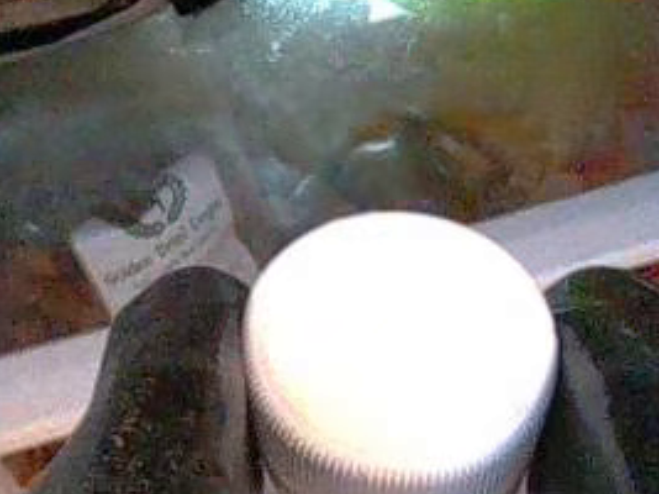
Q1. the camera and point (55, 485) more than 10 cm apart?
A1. No.

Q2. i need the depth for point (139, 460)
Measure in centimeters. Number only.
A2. 6.7

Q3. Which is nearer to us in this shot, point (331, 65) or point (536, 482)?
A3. point (536, 482)

